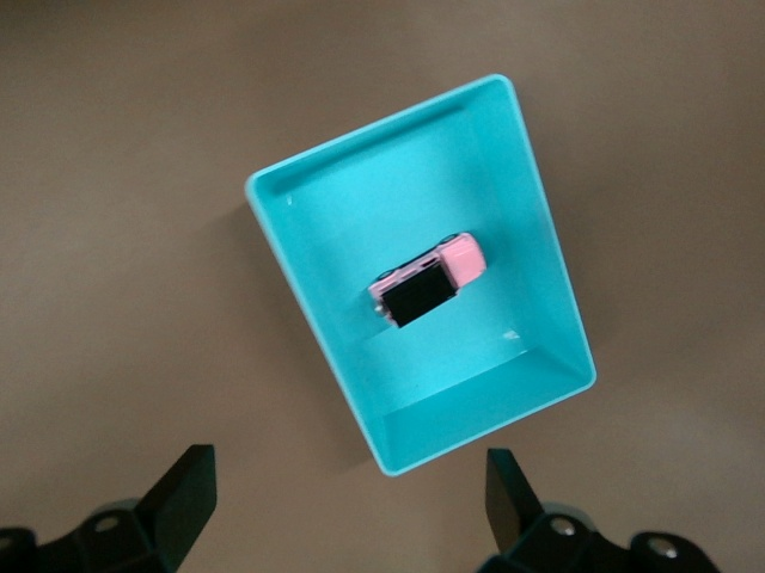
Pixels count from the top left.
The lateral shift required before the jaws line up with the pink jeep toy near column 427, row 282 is 0.057 metres right.
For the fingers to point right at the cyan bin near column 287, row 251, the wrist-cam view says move up.
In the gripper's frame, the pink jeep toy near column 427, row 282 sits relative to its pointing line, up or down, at 0.029 metres up.
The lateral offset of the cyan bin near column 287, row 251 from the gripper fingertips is 0.075 metres left.
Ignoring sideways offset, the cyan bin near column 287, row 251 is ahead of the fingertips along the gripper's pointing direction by 0.264 metres.
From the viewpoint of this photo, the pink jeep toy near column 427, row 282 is 0.483 metres away.
